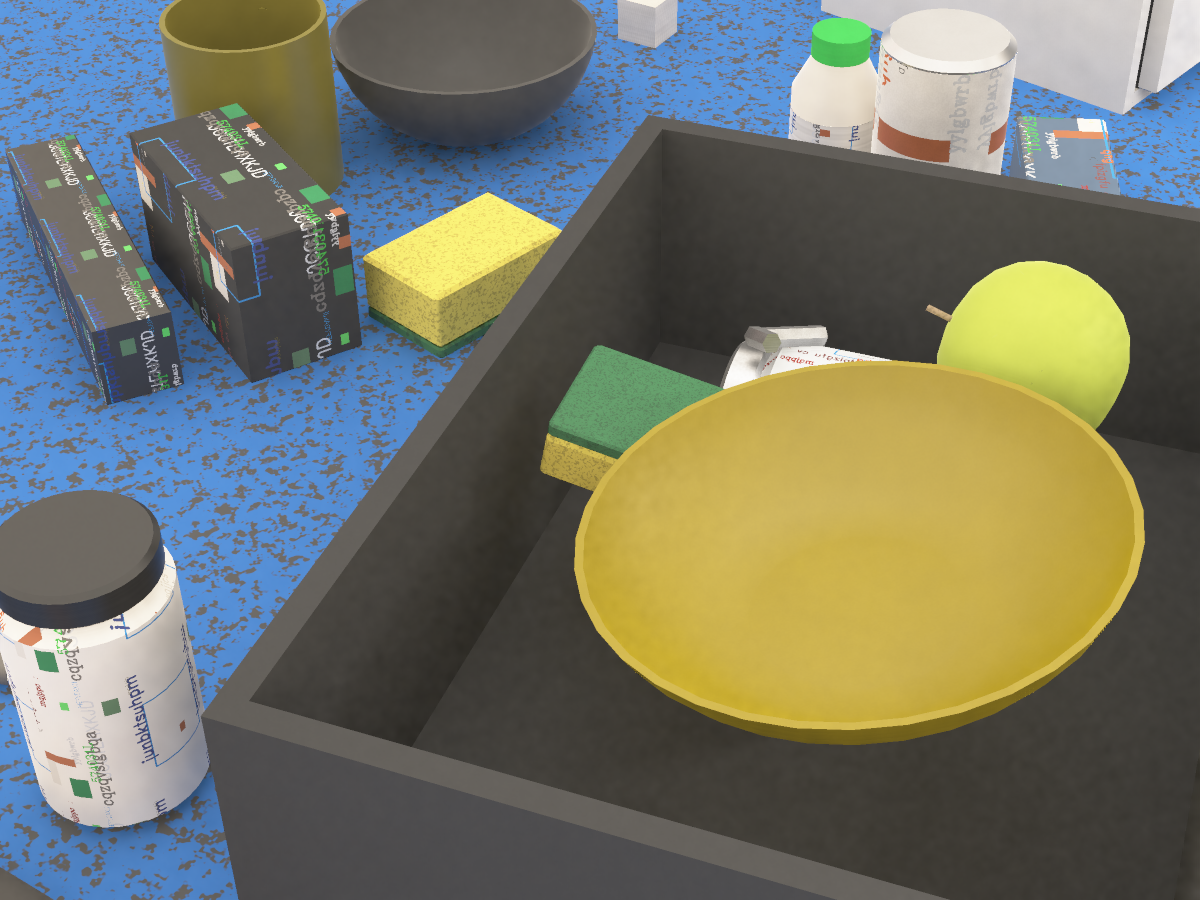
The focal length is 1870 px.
spatial distance the sponge at (455,272) to the hex key at (785,337):
19.7 centimetres
spatial distance the jar at (100,658) to the bowl at (463,63):
59.9 centimetres
spatial distance the spot at (1135,595) to the spot at (1078,54):
44.4 centimetres
spatial distance the spot at (1121,716) to the spot at (720,475):
18.3 centimetres
spatial distance the spot at (1051,766) to the spot at (567,531):
22.8 centimetres
the sponge at (455,272) depth (from camera):
90.5 centimetres
